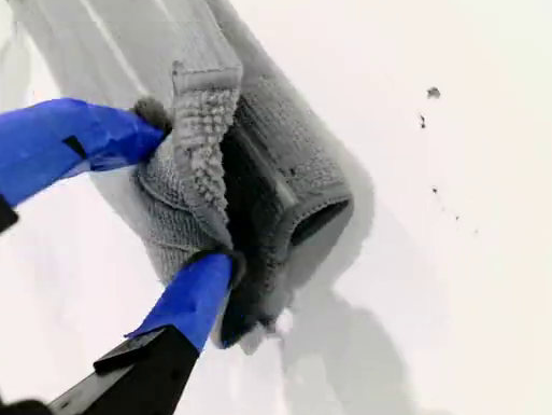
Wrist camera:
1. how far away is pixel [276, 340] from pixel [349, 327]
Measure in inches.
My estimate is 1.3 in.
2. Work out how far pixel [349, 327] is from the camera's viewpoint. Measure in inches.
Roughly 6.7 in.
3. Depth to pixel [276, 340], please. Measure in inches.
The camera is 7.5 in from pixel [276, 340].
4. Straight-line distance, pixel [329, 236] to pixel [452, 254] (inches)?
Somewhere around 1.7 in.
